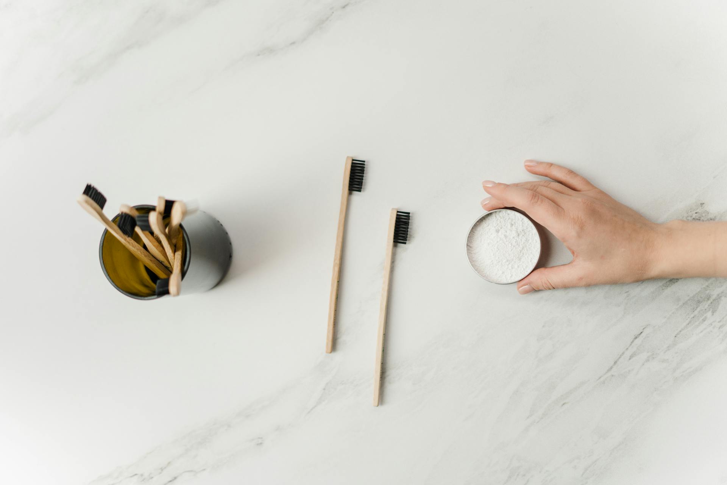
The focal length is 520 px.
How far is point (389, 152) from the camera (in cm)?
51.5
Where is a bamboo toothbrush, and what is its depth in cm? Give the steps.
Position in the image: (391, 238)
Opposite edges: (373, 405), (398, 211)
Apparent size = sqrt((398 - 373)**2 + (405 - 211)**2) = 196 px
Actual size ~ 18.7 cm
Depth = focal length * actual size / apparent size = 520 * 18.7 / 196 = 49.6 cm
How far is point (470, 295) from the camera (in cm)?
51.2
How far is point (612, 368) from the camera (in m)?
0.513
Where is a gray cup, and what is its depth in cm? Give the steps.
Position in the image: (194, 257)
Opposite edges: (102, 269), (230, 247)
Apparent size = sqrt((230 - 102)**2 + (269 - 247)**2) = 130 px
Actual size ~ 10.9 cm
Depth = focal length * actual size / apparent size = 520 * 10.9 / 130 = 43.6 cm
